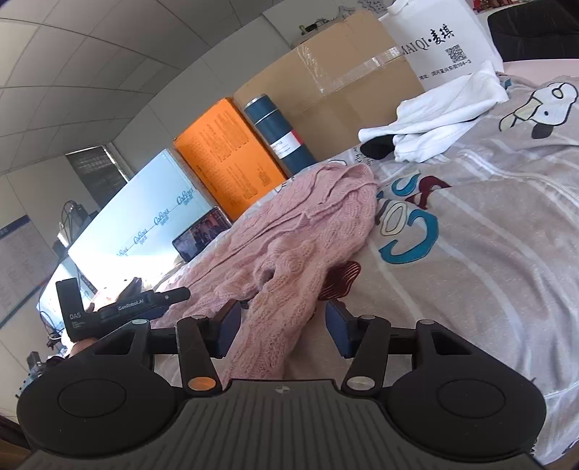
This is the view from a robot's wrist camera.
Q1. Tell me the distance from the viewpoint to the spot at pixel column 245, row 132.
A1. 616 mm.

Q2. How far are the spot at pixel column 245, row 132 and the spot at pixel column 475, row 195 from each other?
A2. 559 mm.

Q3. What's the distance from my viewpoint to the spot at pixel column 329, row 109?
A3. 558 mm.

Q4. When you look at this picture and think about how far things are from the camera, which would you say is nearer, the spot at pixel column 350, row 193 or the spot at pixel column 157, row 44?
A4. The spot at pixel column 350, row 193.

